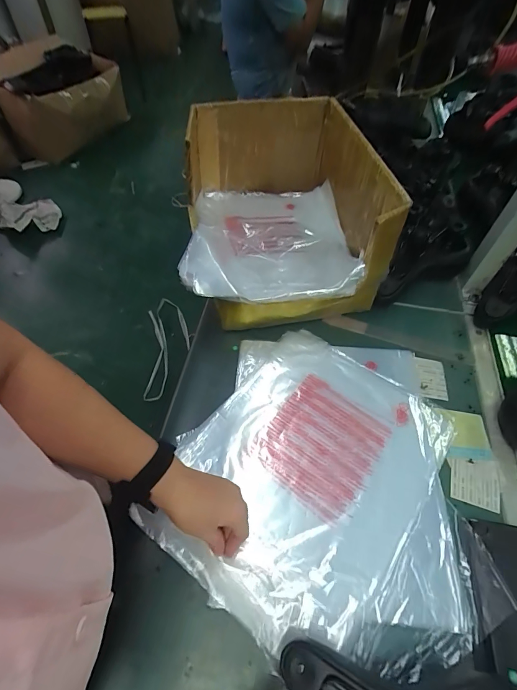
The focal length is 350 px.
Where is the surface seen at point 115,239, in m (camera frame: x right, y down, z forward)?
(-0.717, -0.530, 1.767)

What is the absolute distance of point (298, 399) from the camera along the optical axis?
1.876ft

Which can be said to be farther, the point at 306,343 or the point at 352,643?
the point at 306,343

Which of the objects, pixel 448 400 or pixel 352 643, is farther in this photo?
pixel 448 400

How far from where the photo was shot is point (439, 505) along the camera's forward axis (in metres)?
0.482

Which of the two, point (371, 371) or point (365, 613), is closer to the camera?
point (365, 613)

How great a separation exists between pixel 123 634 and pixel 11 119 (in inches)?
98.30

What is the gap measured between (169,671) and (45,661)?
0.957 ft

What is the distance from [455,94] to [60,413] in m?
1.605

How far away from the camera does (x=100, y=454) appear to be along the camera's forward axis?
0.361 metres

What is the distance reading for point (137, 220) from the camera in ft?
6.040

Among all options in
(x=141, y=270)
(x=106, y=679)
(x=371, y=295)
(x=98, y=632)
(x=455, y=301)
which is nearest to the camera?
(x=98, y=632)

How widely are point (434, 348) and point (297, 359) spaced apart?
9.70 inches

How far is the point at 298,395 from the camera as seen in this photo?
57.6cm

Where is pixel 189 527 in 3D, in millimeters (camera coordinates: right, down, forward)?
(-76, 203, 390)

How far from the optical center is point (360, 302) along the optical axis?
64.7 centimetres

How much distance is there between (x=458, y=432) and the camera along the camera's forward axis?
54.6 cm

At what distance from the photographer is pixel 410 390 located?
58.3 cm

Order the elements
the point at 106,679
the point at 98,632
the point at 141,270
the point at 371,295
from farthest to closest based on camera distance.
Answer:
the point at 141,270
the point at 371,295
the point at 106,679
the point at 98,632

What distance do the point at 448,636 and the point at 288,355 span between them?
418 millimetres

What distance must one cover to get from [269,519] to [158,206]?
5.837 feet

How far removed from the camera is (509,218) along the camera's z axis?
2.003ft

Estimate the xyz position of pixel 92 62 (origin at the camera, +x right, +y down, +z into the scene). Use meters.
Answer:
(-0.971, -1.655, 2.060)
